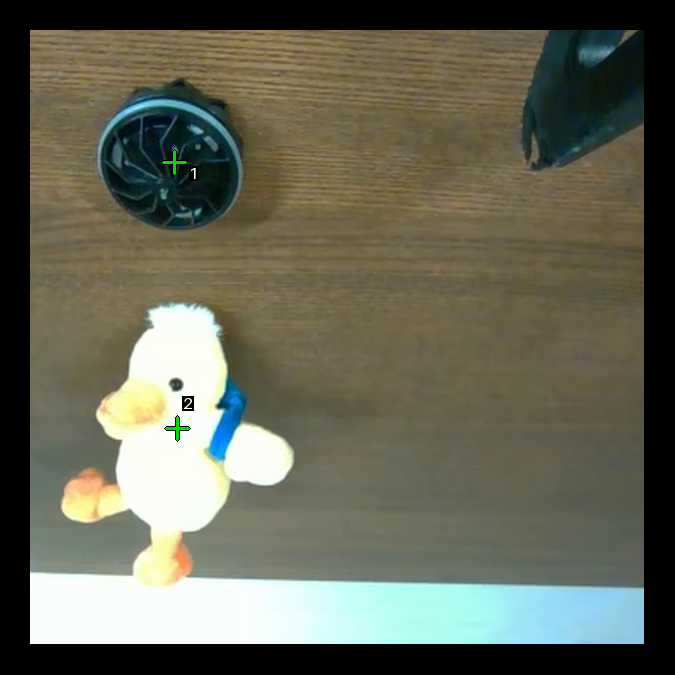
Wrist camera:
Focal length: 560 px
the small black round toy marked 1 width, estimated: 5 cm.
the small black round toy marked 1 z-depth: 20 cm.
